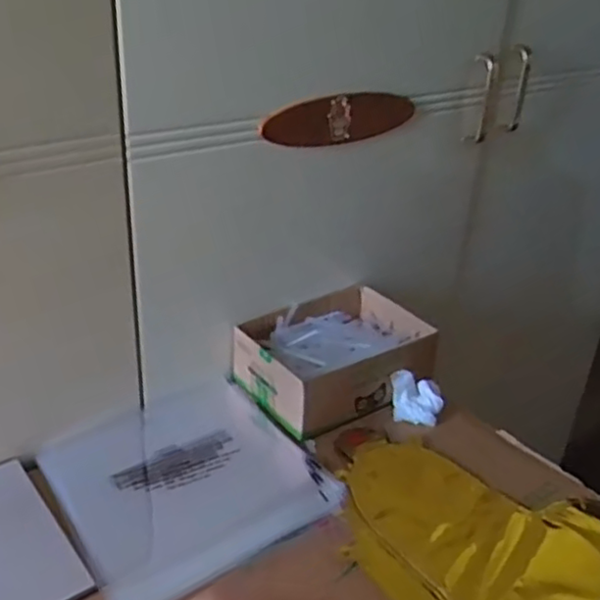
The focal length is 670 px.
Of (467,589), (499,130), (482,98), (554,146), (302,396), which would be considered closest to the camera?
(467,589)

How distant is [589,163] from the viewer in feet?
4.321

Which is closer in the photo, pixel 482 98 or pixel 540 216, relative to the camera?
pixel 482 98

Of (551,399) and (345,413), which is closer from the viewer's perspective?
(345,413)

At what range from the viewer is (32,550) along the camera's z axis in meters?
0.540

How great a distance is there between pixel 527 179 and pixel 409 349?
87.7cm

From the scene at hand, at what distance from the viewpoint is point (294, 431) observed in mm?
664

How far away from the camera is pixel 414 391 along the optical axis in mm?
712

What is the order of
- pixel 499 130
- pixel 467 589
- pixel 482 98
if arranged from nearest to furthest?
pixel 467 589 < pixel 482 98 < pixel 499 130

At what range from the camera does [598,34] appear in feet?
4.267

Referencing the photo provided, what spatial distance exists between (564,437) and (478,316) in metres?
0.313

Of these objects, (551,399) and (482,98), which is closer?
(482,98)

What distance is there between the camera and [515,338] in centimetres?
121.5

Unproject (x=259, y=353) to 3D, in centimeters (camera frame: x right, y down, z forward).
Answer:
(-4.1, 5.3, 67.7)

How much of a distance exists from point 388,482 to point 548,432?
0.754 meters

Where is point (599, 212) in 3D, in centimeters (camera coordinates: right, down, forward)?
(58.5, -17.2, 131.7)

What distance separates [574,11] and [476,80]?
2.502 ft

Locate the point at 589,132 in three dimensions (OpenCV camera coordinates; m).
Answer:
(0.560, -0.323, 1.300)

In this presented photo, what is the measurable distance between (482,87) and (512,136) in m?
0.714

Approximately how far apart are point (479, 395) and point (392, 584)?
770mm

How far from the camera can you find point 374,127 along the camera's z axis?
0.731 metres

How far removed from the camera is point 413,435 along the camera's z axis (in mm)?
693

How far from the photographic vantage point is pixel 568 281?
1426 millimetres
